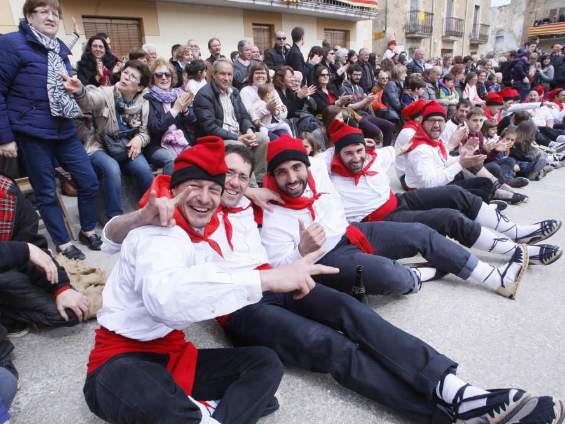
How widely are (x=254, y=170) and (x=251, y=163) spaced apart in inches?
86.4

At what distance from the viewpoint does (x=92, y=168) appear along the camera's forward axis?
3539 mm

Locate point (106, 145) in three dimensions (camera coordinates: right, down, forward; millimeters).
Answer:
(-1806, -678, 3836)

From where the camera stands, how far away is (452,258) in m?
2.70

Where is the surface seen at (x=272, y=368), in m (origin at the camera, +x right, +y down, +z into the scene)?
(-0.05, 0.71, 1.70)

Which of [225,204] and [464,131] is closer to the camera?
[225,204]

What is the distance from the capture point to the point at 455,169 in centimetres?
374

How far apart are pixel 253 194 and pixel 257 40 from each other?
39.6 ft

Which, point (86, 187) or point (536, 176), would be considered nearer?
point (86, 187)

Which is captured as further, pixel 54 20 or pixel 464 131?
pixel 464 131

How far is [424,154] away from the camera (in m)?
3.87

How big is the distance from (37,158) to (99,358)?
2.35 m

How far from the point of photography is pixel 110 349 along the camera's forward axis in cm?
159

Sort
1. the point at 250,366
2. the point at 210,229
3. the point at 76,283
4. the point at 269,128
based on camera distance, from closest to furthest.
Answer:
the point at 250,366
the point at 210,229
the point at 76,283
the point at 269,128

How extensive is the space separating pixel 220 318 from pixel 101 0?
9.86 m

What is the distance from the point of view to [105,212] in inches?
163

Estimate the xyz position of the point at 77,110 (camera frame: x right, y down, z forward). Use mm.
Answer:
(-1800, -894, 3284)

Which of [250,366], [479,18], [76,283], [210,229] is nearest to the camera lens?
[250,366]

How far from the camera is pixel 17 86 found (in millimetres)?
3017

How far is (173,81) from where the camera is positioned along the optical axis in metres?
4.62

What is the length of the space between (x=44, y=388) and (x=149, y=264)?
1181 mm

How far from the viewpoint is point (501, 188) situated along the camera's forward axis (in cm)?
485

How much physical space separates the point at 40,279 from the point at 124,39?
9.45 metres
